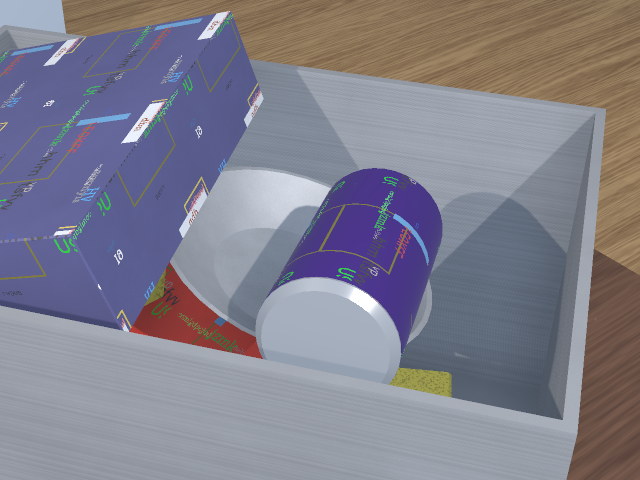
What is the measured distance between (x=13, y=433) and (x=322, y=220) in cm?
17.3

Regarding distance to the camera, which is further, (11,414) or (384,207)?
(384,207)

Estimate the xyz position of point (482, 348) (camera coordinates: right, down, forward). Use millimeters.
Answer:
(111, 74, 684)

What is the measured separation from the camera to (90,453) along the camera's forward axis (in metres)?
0.448

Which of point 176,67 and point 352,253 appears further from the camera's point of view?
point 176,67

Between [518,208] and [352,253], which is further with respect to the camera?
[518,208]

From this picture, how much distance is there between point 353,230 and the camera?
460mm

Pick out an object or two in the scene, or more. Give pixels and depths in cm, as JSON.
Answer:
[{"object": "box", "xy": [113, 160], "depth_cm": 45.3}]

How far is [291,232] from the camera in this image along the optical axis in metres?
0.586

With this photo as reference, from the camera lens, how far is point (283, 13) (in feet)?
10.692

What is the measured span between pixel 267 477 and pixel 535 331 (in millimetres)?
294

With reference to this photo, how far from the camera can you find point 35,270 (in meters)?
0.429

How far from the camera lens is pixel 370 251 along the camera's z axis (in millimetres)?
447

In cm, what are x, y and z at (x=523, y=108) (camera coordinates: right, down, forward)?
(11.7, -7.6, 57.6)

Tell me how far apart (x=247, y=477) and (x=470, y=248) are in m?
0.266

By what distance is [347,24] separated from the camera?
3198 mm

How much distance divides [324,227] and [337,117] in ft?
0.522

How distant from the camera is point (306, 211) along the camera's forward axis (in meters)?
0.594
